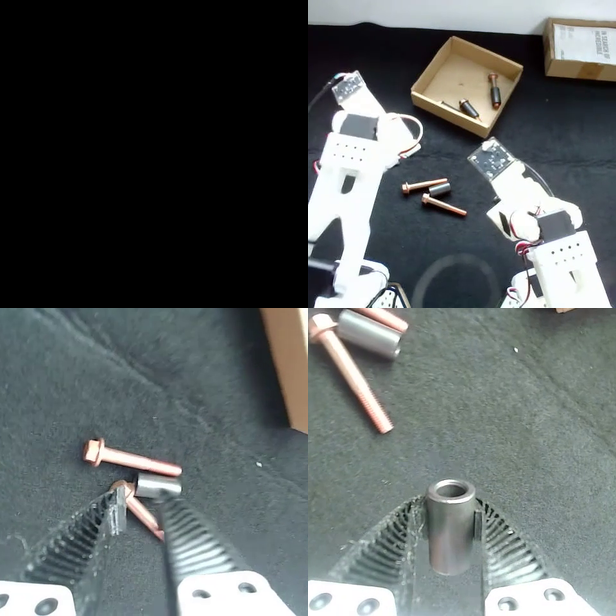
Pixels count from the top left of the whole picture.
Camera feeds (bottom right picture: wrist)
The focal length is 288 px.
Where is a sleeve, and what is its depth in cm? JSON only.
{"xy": [448, 535], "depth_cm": 11.9}
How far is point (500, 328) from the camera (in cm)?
20.2
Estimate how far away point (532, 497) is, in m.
0.210
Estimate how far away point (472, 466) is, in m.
0.202
